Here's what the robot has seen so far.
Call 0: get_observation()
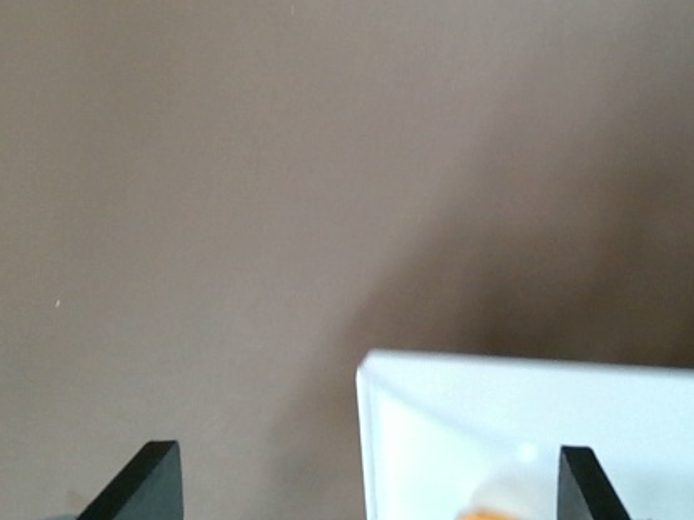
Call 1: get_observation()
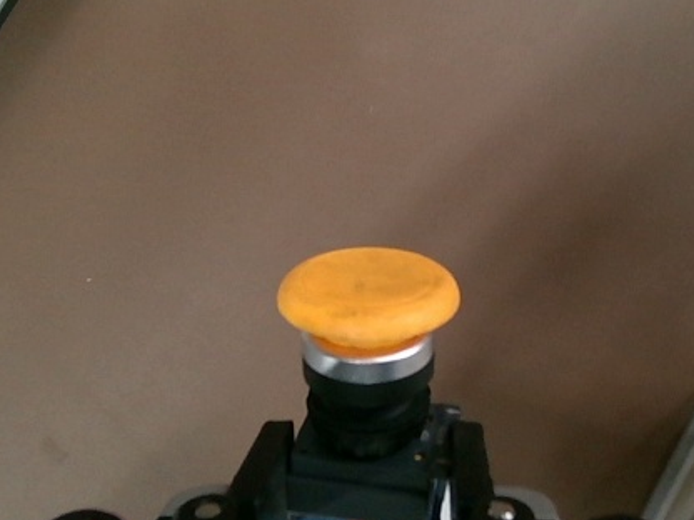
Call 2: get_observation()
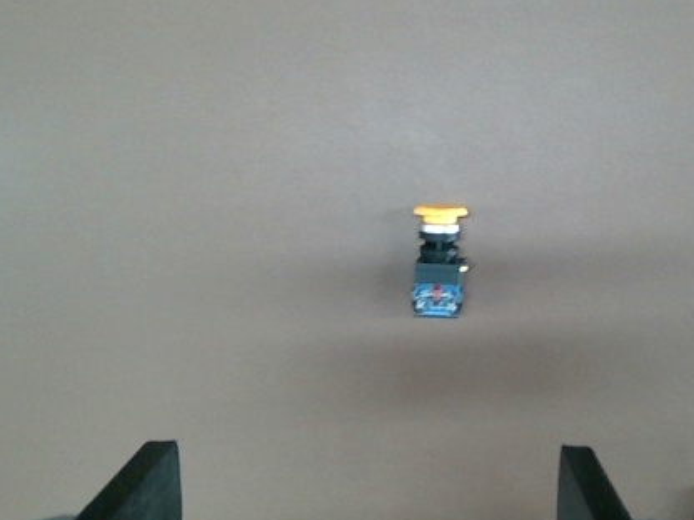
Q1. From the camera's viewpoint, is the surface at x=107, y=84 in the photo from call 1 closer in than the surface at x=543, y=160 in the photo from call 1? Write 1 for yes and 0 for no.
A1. 0

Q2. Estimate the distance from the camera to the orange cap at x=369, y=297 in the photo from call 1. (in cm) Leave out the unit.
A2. 13.3

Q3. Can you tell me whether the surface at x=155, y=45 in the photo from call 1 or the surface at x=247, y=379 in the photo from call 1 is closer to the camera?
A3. surface at x=155, y=45 in the photo from call 1

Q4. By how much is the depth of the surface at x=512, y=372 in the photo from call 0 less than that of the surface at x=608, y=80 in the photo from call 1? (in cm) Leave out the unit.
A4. 17.4

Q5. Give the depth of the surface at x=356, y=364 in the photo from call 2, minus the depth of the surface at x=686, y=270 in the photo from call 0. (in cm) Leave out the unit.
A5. 8.1

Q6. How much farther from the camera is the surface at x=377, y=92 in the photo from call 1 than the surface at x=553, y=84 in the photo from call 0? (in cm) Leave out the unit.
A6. 8.2

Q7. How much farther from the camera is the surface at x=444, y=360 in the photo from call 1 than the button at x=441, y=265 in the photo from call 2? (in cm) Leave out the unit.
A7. 8.4

